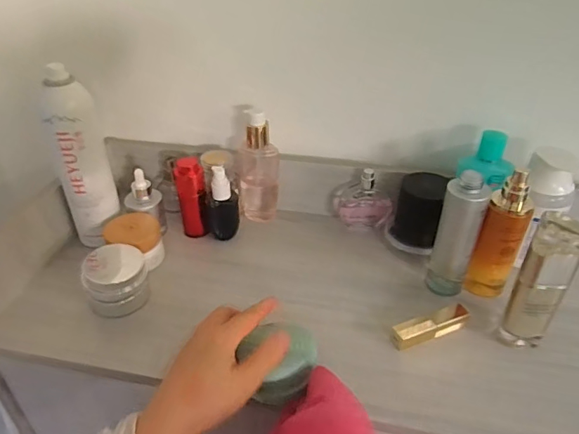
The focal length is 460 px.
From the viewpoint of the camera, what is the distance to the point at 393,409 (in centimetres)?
41.2

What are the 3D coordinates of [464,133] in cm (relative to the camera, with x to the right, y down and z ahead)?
(21.9, -10.4, 57.2)

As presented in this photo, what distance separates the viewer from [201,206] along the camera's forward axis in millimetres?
588

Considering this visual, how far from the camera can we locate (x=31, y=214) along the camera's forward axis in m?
0.524

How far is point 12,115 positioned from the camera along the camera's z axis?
756mm

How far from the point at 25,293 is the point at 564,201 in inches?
24.38

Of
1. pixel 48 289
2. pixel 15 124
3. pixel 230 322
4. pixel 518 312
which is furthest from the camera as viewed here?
pixel 15 124

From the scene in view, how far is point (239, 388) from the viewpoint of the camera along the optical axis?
363 mm

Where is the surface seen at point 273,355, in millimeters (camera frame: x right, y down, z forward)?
(-14, 120, 394)

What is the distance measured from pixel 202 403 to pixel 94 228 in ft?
1.024

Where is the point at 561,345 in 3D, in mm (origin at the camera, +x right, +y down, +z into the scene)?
(274, 130, 460)

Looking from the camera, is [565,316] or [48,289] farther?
[48,289]

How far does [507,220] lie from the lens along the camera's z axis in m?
0.464

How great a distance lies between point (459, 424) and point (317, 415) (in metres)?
0.146

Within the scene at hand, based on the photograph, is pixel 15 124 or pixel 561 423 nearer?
pixel 561 423

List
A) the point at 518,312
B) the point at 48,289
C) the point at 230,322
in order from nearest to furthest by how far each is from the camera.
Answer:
the point at 230,322
the point at 518,312
the point at 48,289

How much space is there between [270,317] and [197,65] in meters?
0.431

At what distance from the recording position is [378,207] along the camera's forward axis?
617 mm

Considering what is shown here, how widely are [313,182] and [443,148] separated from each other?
0.611 ft

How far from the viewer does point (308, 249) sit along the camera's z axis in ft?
1.925

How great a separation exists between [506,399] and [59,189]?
53.9cm

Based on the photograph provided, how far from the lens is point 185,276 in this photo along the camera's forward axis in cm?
55.4

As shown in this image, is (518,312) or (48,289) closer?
(518,312)
